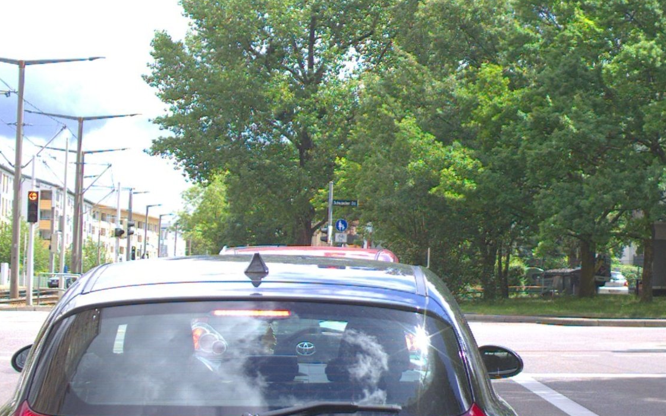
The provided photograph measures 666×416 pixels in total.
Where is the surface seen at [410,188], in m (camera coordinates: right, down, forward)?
(2.69, -0.68, 70.88)

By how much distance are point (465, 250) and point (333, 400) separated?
210ft

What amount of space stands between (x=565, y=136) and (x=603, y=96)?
5266mm

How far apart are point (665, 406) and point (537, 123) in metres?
45.5

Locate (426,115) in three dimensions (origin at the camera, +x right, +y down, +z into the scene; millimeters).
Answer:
(2979, -2922, 64843)

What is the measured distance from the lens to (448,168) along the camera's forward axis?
214 ft

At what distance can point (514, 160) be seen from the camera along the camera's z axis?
211ft

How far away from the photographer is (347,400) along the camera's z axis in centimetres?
593

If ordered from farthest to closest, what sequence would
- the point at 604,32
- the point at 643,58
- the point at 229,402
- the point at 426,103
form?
1. the point at 426,103
2. the point at 604,32
3. the point at 643,58
4. the point at 229,402

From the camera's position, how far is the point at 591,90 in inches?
2294

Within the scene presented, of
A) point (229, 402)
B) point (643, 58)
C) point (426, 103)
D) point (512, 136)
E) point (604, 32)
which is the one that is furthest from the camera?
point (426, 103)

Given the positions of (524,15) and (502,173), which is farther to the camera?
(524,15)

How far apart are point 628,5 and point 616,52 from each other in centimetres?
287

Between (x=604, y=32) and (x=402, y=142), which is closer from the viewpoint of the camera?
(x=604, y=32)

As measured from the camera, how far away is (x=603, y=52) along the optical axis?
59.7 meters

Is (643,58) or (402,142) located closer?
(643,58)

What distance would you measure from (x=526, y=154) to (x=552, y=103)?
211cm

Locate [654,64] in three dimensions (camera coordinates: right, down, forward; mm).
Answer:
(8960, -3962, 56629)

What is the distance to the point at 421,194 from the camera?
69.2 m

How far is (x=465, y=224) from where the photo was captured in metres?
68.4

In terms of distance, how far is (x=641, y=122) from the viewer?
5786 centimetres

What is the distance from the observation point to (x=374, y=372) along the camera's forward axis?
22.1 feet

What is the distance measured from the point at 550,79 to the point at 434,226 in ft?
28.9
